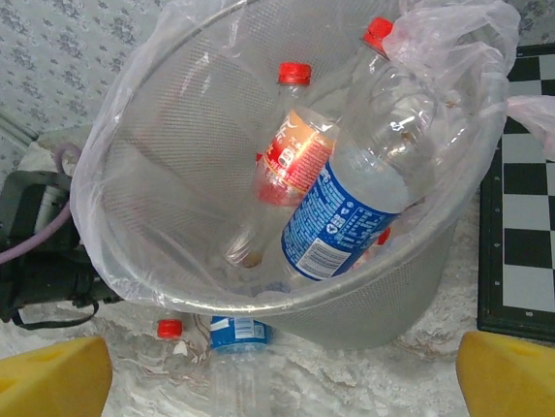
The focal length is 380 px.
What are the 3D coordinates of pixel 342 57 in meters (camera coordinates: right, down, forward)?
(0.058, -0.135, 0.338)

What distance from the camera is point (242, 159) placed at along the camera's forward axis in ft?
1.27

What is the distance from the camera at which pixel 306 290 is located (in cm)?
17.1

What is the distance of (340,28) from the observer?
0.32 m

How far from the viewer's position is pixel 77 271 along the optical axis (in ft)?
1.23

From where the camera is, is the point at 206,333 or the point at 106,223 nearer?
the point at 106,223

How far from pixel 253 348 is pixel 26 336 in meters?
0.39

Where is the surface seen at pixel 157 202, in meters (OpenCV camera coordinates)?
(-0.091, -0.005, 0.287)

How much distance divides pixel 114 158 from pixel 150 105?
5.7cm

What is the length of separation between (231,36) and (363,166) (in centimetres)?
18.4

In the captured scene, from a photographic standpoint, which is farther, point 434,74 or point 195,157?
point 195,157

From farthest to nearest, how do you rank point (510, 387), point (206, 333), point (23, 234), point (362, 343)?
point (206, 333) → point (362, 343) → point (23, 234) → point (510, 387)

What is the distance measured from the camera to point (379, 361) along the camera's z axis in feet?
1.32

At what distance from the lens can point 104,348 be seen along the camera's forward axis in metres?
0.09

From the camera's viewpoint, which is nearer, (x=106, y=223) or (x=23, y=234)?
(x=106, y=223)

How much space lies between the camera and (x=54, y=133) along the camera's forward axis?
851 mm

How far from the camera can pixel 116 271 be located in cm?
20.8

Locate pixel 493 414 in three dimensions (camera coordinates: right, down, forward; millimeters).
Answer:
(46, 44, 79)

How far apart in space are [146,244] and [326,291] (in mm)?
121

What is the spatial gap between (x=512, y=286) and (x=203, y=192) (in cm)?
30.4

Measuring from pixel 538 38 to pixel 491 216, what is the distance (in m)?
0.32

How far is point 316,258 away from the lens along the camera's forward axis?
24.2 centimetres

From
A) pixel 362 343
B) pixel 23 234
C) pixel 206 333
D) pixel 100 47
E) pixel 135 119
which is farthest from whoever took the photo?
pixel 100 47
